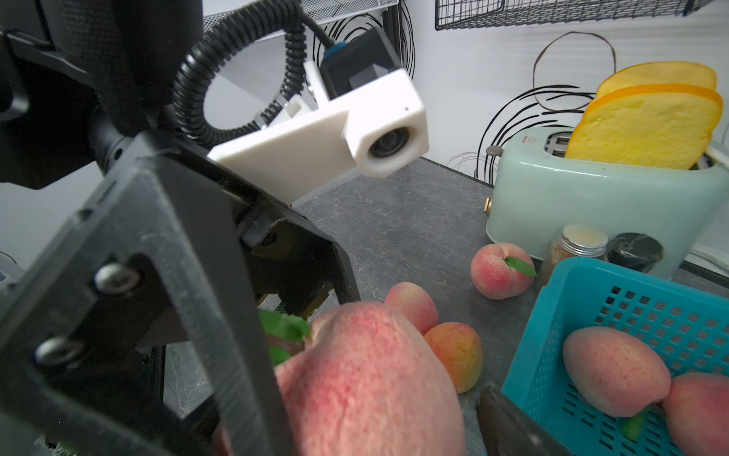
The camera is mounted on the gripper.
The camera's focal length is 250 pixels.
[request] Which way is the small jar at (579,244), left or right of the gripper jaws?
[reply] right
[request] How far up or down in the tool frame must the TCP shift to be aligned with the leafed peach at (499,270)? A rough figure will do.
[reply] down 0.11 metres
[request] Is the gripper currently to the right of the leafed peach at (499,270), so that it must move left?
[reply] no
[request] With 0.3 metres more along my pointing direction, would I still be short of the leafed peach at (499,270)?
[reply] no
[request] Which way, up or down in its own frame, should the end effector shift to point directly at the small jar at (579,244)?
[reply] down
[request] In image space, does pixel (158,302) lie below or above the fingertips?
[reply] above
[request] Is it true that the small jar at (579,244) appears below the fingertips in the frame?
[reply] no
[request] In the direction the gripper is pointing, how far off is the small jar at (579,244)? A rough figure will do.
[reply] 0.19 metres
